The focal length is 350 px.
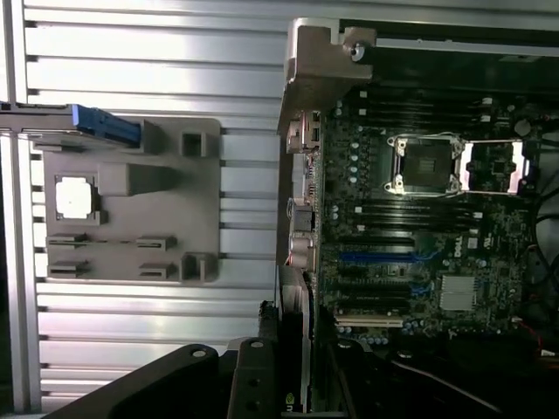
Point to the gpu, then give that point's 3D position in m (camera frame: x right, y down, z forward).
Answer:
(295, 306), at (0.007, 0.037, 0.137)

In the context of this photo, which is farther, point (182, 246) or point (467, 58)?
point (182, 246)

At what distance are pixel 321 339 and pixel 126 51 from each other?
17.19 inches

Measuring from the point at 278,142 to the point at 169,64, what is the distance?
16.6cm

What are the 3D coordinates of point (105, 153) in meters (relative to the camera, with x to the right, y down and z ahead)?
(-0.215, -0.075, 0.423)

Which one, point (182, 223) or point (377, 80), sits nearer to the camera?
point (377, 80)

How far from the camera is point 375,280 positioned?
0.437 metres

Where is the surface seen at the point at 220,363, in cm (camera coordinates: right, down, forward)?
(-1.7, 4.4, 10.1)

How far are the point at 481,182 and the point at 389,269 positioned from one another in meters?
0.158

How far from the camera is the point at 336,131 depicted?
415mm

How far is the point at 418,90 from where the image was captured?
1.343 ft

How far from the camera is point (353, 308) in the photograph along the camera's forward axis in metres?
0.439

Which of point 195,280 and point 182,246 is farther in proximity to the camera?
point 182,246

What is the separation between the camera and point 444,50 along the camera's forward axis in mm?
264

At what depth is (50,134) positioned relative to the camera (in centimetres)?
29.3

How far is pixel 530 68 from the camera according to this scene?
316mm

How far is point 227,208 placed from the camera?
1.456 feet

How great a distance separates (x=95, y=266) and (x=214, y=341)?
7.21 inches

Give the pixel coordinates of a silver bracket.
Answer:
[318, 78]
